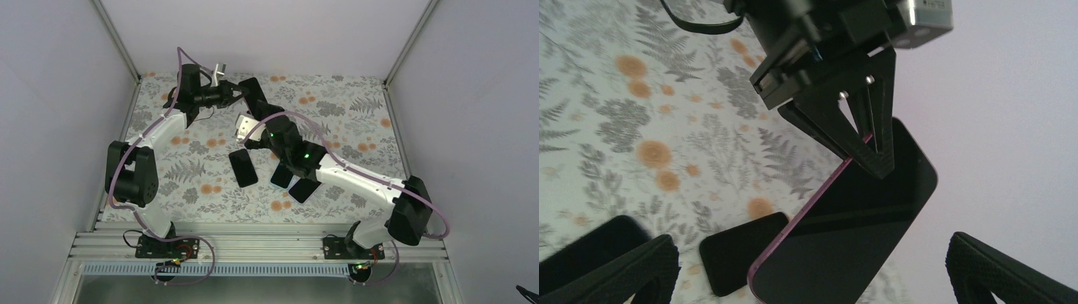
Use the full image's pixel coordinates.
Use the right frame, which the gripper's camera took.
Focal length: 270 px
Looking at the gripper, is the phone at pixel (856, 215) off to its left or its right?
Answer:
right
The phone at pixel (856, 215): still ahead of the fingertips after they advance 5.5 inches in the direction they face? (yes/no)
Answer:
No.
